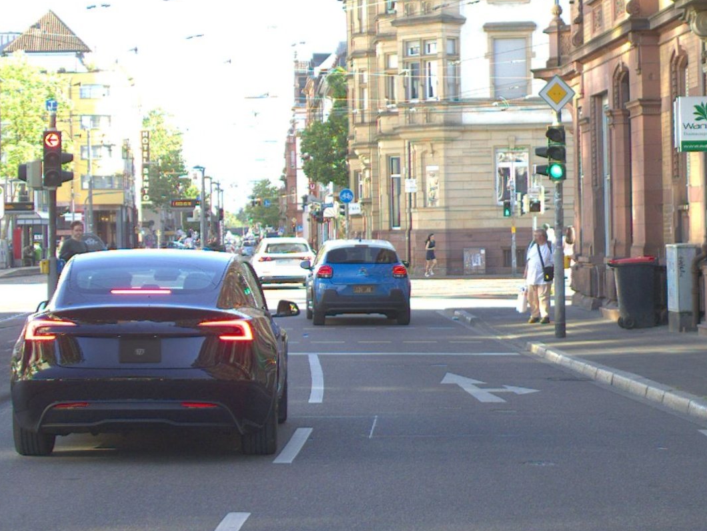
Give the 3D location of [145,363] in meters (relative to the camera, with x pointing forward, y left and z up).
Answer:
(15.05, 1.36, -0.64)

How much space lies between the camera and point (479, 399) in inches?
866

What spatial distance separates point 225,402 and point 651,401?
7529mm

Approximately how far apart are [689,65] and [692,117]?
2.63ft

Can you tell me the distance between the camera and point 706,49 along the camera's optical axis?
112 feet

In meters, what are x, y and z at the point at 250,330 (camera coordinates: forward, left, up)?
(15.25, 0.68, -0.43)

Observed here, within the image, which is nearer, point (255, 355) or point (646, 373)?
point (255, 355)

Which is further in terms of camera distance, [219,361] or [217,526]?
[219,361]

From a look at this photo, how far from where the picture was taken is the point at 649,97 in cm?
3901

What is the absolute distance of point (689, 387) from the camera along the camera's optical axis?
22.2m

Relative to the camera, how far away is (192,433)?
592 inches

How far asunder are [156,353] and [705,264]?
19.0m

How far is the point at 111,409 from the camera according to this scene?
15096 millimetres

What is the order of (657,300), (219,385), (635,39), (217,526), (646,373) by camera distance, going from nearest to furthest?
(217,526), (219,385), (646,373), (657,300), (635,39)

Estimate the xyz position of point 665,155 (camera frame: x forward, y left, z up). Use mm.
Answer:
(36230, -4971, 1741)

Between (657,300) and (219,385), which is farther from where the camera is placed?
(657,300)

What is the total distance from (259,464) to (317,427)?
309cm

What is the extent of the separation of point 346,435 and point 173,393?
3.29m

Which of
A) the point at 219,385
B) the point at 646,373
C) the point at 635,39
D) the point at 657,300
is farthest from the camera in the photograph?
the point at 635,39

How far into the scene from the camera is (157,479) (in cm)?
1477

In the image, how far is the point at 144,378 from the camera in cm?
1513

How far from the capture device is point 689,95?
3544 centimetres

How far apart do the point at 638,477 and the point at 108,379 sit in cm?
353
